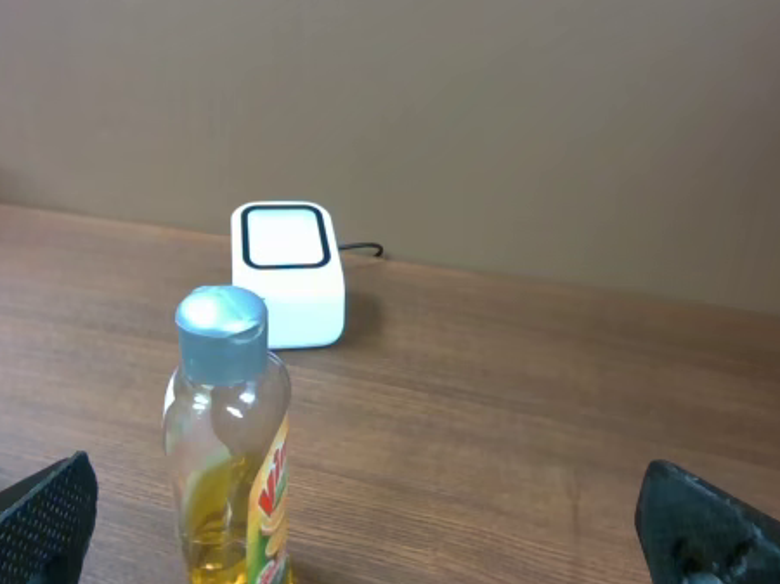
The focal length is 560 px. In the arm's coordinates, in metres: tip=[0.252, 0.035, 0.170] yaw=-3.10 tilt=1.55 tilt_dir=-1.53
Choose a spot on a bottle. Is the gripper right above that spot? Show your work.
Bottle: at (231, 387)
Going straight down, the gripper lands: below the image
Offset right in the image ≈ -0.044 m
Offset up in the image ≈ 0.088 m
Image right, in the arm's axes = (cos(yaw), sin(yaw)) = (cos(-3.10), sin(-3.10)) = (-0.999, -0.042)
Image up, in the arm's axes = (-sin(yaw), cos(yaw)) = (0.042, -0.999)
Move = offset right · image right + offset up · image up = -0.044 · (-0.999, -0.042) + 0.088 · (0.042, -0.999) = (0.048, -0.086) m
Goal = tip + move = (0.252, 0.035) + (0.048, -0.086) = (0.300, -0.051) m
Distance to move = √(0.048² + (-0.086)²) = 0.098 m
Lined up (within 0.02 m)? 0.098 ≥ 0.02, so no
